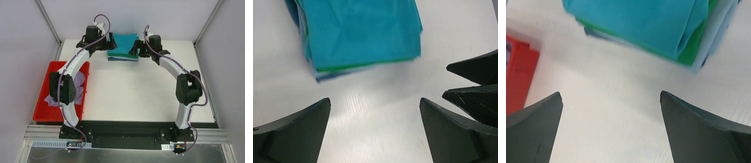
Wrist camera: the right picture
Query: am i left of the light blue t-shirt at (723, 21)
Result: yes
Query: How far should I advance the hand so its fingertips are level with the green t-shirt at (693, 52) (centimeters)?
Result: 8.5 cm
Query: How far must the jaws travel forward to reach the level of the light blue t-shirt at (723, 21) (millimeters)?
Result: 132 mm
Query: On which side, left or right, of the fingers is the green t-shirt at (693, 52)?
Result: right
